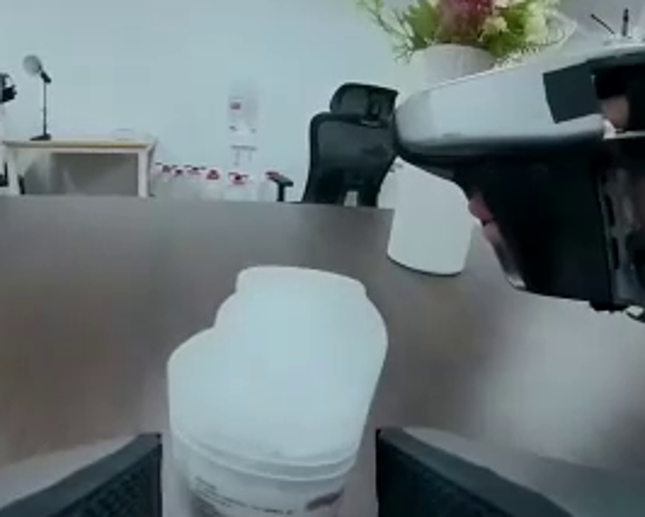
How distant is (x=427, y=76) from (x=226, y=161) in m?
2.86

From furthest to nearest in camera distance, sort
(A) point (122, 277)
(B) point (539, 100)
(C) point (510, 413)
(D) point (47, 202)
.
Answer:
(D) point (47, 202), (A) point (122, 277), (C) point (510, 413), (B) point (539, 100)

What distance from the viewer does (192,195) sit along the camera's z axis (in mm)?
2728

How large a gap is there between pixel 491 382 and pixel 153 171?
2.99 meters

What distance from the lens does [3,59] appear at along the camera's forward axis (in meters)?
2.05

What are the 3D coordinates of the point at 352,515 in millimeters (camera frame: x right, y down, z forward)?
(15, 107, 136)

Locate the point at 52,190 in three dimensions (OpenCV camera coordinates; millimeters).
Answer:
(-2250, -579, 2552)

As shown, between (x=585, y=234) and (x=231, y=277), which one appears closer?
(x=585, y=234)

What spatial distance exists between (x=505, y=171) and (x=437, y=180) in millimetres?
217

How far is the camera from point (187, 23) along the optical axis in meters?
2.53

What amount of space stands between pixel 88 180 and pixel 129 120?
62.8cm

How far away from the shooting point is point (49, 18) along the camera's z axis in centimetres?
210.0

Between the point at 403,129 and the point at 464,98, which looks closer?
the point at 464,98

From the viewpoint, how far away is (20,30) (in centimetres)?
203.5

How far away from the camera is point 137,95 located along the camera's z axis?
8.419 feet

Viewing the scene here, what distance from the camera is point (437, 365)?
24.3cm

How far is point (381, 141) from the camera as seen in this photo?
166.4 centimetres
